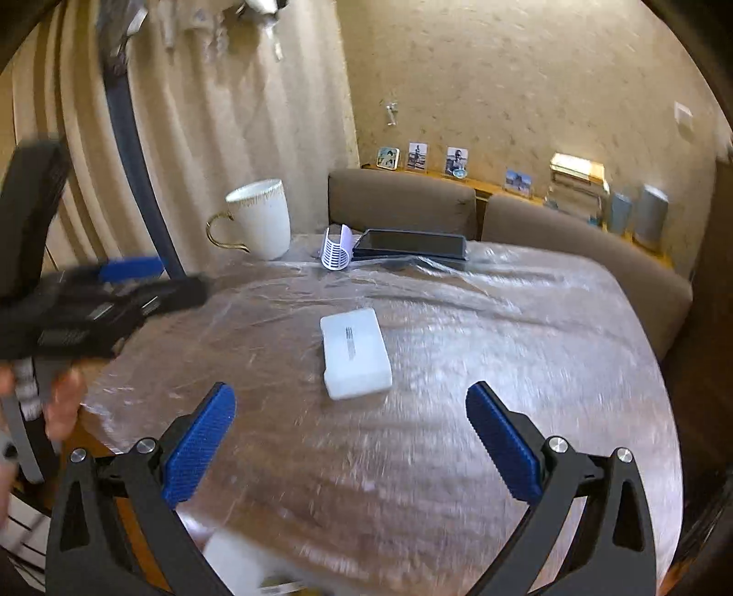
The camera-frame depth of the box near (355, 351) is ten inches.
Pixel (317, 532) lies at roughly six inches from the camera.
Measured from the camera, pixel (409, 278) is fourteen inches away.
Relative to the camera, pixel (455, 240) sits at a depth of fifteen inches.
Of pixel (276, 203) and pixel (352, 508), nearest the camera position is pixel (352, 508).
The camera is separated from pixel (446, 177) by fifty inches.
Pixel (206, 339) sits thirteen inches from the camera.
